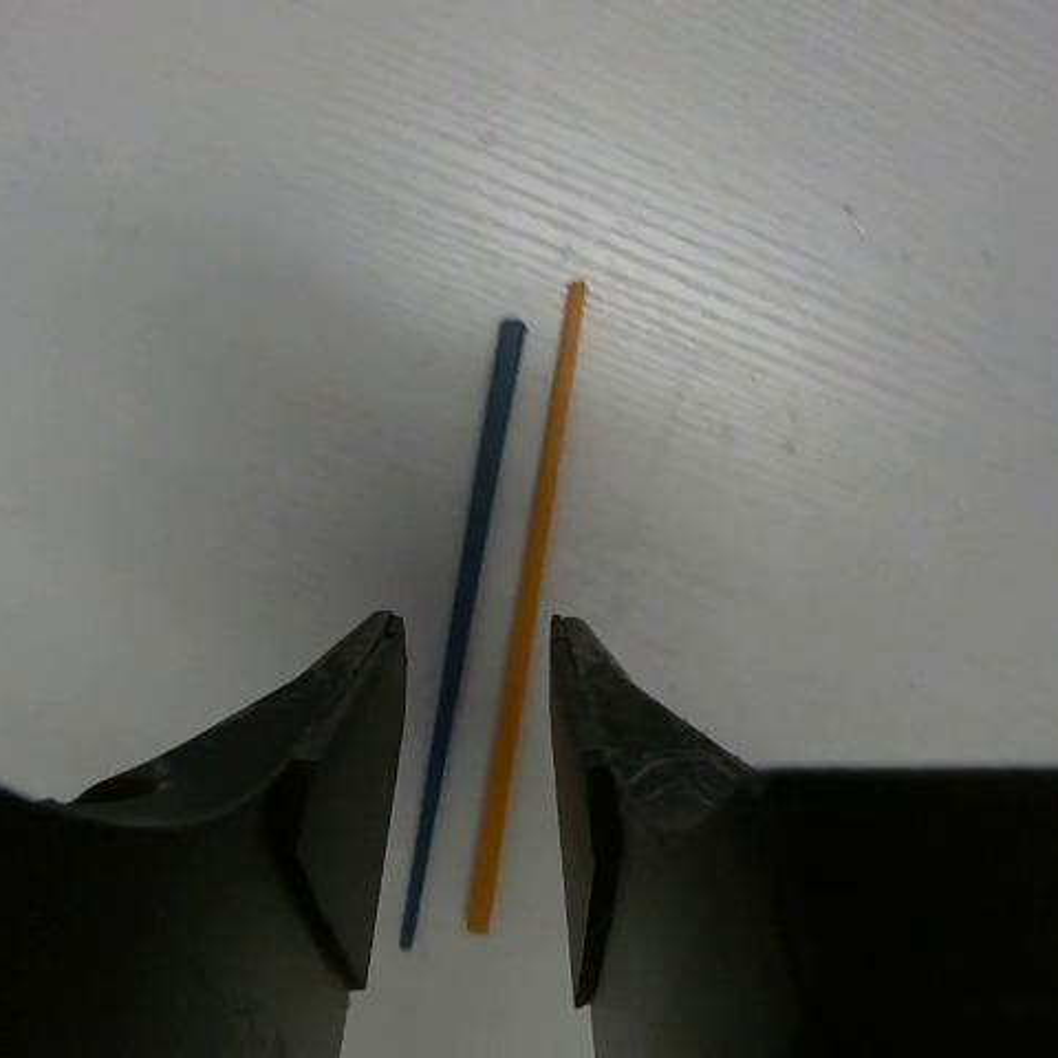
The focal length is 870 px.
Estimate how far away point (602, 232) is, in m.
0.215
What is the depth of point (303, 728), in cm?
9.2
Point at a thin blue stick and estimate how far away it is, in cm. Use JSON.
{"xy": [510, 331], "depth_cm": 22.0}
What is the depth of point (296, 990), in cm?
7.2
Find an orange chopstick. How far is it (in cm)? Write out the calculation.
Pixel: (530, 589)
Opposite edges: (477, 931), (575, 280)
Span in pixels = sqrt((575 - 477)**2 + (931 - 280)**2) = 658 px
True span ~ 19.0 cm
Depth = focal length * true span / span in pixels = 870 * 19.0 / 658 = 25.1 cm
